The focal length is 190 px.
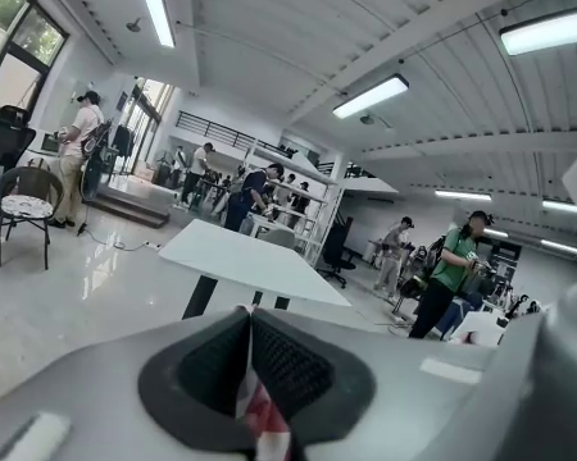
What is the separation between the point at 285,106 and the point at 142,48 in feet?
9.372

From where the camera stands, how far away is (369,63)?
1592 millimetres

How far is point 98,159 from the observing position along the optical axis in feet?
4.487

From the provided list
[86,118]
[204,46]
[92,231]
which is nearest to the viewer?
[86,118]

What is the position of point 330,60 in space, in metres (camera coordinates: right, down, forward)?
(0.602, -2.020, 1.881)

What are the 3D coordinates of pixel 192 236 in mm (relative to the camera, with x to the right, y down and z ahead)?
(-400, 29, 751)

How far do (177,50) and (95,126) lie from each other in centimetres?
198.5

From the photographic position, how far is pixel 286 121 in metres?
3.608

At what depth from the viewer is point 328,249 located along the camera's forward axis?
3919 millimetres

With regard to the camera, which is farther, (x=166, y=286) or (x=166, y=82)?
(x=166, y=82)

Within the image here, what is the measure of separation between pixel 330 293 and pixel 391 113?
300.6 centimetres

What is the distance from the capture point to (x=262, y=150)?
315.5cm

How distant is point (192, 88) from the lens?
2.807m

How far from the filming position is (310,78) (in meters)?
2.330

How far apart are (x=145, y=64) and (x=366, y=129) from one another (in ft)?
14.529

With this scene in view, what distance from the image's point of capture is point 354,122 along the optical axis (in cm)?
319.3

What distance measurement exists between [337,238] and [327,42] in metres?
3.287

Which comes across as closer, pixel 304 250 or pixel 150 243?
pixel 150 243

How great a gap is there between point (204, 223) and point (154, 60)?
3788 mm

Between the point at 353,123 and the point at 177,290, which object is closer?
the point at 177,290

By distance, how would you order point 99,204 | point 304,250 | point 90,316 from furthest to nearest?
point 304,250, point 99,204, point 90,316

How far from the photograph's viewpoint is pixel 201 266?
526 millimetres

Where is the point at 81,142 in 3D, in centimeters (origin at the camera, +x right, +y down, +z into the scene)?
(-201.0, -86.0, 112.0)
